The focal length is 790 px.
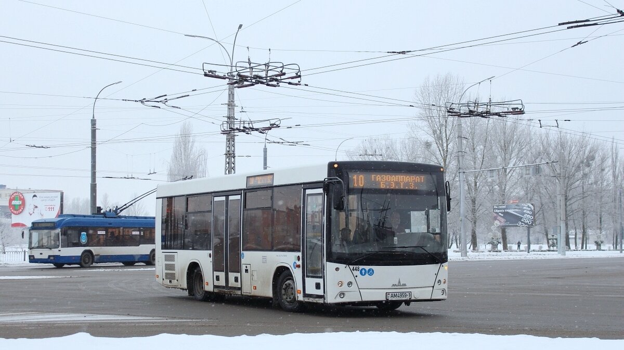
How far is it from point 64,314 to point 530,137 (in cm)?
5821

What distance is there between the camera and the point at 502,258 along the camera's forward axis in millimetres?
55938

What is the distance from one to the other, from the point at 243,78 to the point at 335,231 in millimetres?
12016

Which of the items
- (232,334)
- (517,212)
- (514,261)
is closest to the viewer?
(232,334)

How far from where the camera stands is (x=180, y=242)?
19.5m

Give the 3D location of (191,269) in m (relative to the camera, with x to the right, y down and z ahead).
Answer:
(-2.95, 2.29, 19.22)

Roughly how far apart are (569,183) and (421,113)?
826 inches

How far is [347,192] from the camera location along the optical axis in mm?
14031

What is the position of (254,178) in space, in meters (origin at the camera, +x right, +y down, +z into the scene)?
(-1.24, 0.08, 16.80)

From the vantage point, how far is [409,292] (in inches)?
553

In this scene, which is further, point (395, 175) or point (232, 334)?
point (395, 175)

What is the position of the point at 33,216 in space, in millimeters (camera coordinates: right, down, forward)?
(-20078, 3013, 56656)

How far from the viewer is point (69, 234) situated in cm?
4203

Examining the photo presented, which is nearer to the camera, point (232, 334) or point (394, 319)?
point (232, 334)

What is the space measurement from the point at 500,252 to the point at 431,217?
177 ft

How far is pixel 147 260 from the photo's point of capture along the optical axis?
45625mm

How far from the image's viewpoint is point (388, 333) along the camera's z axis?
10.4m

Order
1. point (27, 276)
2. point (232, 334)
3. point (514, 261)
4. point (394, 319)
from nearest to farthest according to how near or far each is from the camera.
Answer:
point (232, 334)
point (394, 319)
point (27, 276)
point (514, 261)

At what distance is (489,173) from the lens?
49.9m

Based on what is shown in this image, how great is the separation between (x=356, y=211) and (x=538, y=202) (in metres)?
65.3

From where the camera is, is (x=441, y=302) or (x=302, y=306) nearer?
(x=302, y=306)

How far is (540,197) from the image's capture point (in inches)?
2963

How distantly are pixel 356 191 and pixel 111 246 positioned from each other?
3247cm
